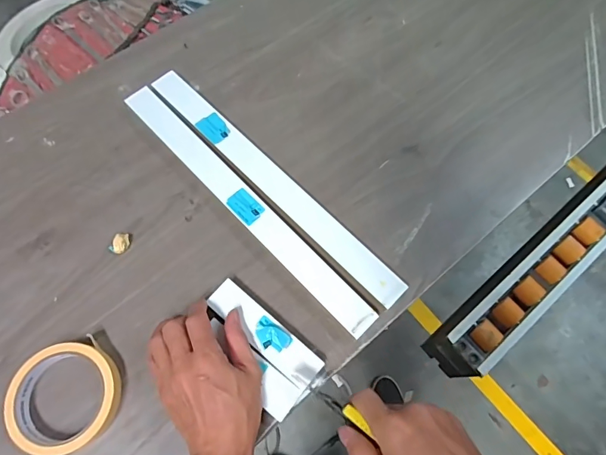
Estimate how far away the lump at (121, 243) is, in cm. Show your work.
Edges: (119, 232), (119, 254)
Real span ≈ 2.4 cm
Span in the image = 254 - 232 = 22 px
Focal length ≈ 410 px
Depth = focal length × real span / span in the image = 410 × 2.4 / 22 = 44.7 cm
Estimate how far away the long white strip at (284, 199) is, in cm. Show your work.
Edges: (158, 77), (397, 297)
Real span ≈ 37.8 cm
Span in the image = √((397 - 158)² + (297 - 77)²) = 325 px
Depth = focal length × real span / span in the image = 410 × 37.8 / 325 = 47.7 cm
